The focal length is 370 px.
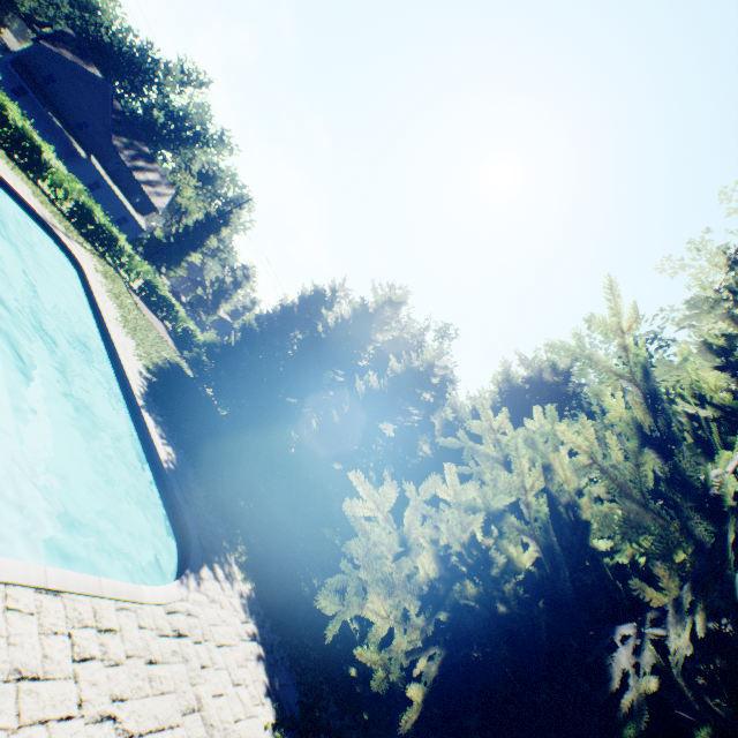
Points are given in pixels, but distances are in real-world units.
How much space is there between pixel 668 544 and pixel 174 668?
6642 mm

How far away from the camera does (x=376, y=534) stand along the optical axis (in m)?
4.57

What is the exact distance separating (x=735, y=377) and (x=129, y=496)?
45.5 feet

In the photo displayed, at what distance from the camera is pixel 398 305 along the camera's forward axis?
23.5 metres

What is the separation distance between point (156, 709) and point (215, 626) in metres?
2.45

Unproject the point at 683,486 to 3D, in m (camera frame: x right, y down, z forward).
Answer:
(2.64, 0.98, 3.10)

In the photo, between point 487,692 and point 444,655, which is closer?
point 487,692

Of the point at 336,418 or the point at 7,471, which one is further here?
the point at 336,418

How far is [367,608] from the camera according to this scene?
13.7 ft

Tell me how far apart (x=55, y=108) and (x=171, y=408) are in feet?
179

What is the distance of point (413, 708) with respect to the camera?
13.9ft

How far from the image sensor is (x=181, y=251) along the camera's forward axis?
173ft

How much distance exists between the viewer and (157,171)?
5859 cm

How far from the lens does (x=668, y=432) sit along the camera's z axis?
15.2 feet

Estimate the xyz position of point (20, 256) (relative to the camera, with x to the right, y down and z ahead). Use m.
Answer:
(-16.56, -5.34, 17.52)

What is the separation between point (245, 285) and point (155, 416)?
67.8 m

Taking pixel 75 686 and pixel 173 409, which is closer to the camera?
pixel 75 686

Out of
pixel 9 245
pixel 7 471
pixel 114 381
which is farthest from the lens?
pixel 9 245

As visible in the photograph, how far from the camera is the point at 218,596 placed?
25.3 feet

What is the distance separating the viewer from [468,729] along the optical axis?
4137mm

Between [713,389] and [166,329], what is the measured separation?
3252 cm

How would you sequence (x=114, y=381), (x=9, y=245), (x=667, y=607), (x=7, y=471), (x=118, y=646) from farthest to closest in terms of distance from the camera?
(x=9, y=245)
(x=114, y=381)
(x=7, y=471)
(x=118, y=646)
(x=667, y=607)

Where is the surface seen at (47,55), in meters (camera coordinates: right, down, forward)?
(-37.40, -36.46, 42.97)
